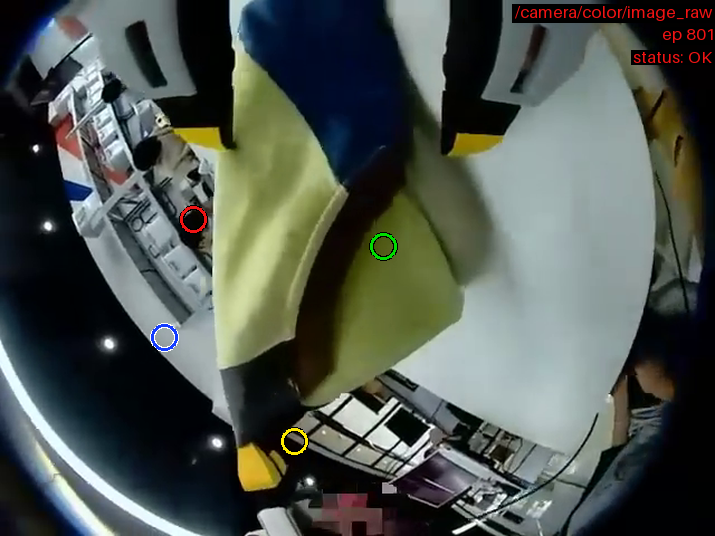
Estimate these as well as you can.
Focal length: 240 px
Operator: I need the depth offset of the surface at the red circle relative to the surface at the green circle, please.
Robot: 1.02 metres.
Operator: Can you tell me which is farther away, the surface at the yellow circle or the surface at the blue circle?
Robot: The surface at the yellow circle.
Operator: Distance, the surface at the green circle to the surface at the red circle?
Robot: 1.38 metres.
